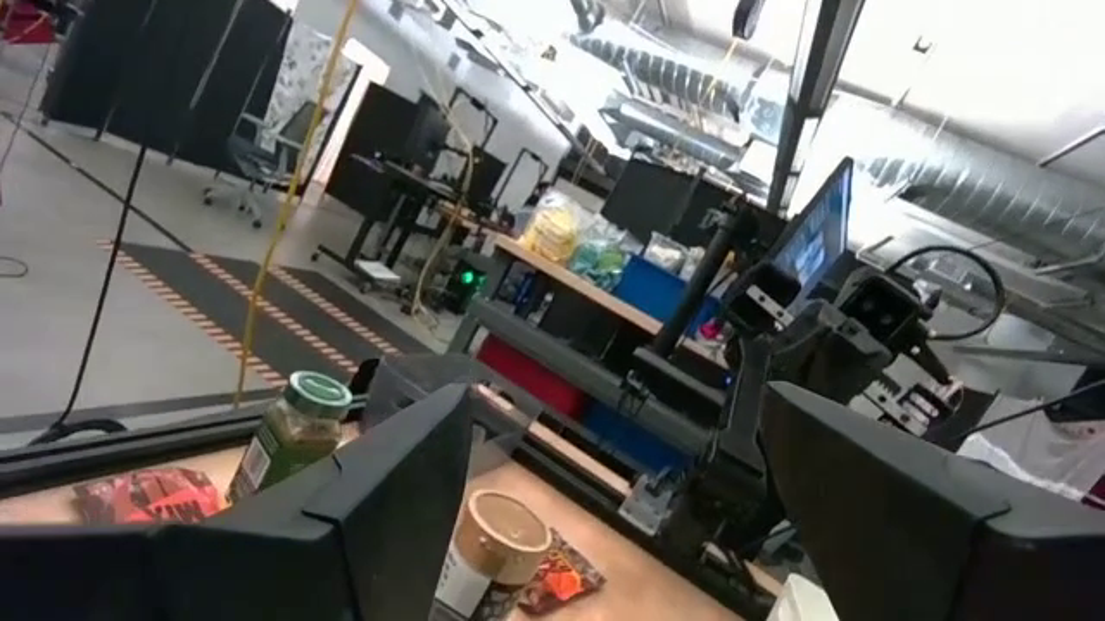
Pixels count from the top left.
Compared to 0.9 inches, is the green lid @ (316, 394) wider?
yes
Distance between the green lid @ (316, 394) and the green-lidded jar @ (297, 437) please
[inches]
1.2 inches
